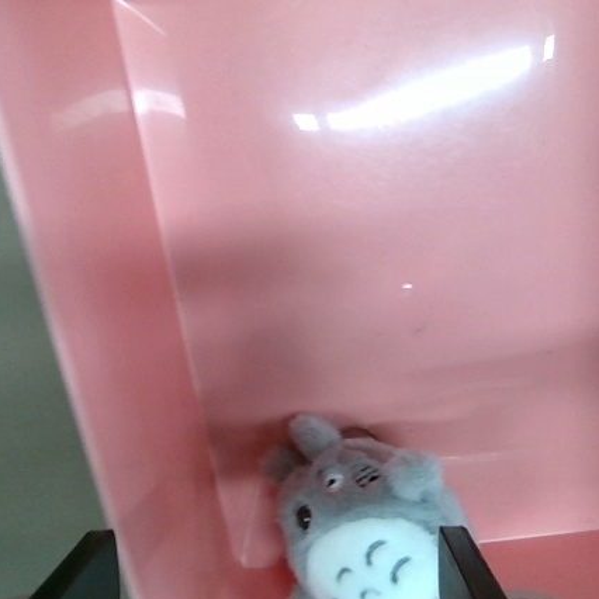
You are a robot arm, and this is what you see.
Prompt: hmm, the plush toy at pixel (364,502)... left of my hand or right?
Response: Right

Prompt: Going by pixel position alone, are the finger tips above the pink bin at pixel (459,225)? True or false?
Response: False

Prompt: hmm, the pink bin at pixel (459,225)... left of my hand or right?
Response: Right

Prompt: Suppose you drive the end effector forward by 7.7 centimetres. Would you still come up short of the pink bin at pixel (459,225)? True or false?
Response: True

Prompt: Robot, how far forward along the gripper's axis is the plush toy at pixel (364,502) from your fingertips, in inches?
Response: ~2.5 inches

